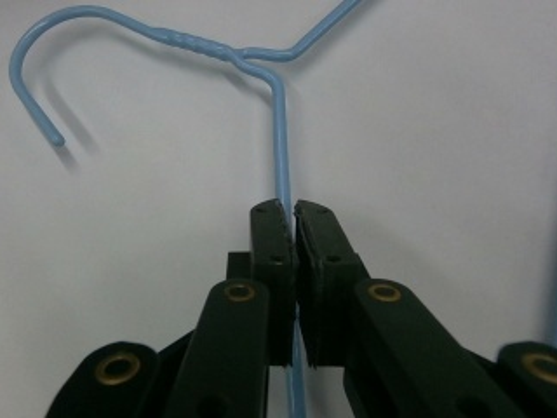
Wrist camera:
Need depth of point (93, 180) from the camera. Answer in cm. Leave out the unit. 12.5
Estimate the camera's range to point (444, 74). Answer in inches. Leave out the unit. 5.3
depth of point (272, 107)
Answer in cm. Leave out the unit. 13.2
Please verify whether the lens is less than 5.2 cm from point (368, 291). Nope.
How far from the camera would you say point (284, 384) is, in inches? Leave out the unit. 3.4
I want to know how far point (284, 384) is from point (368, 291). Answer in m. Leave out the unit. 0.033
